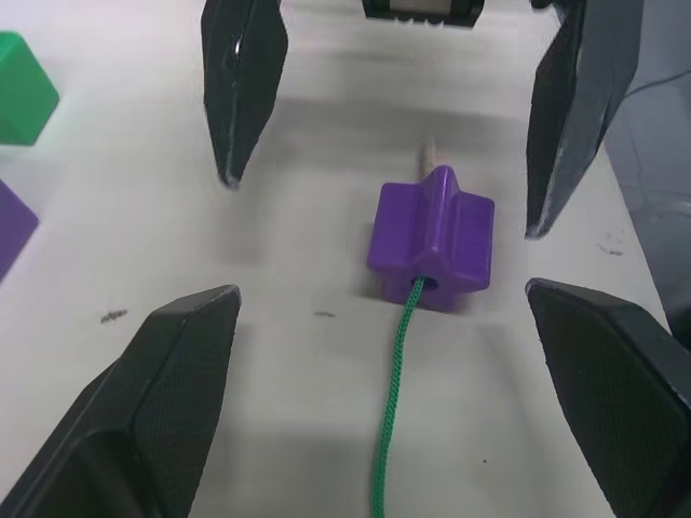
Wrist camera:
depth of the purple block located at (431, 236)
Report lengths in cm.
~10.5 centimetres
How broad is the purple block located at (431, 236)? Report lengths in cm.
~3.2 centimetres
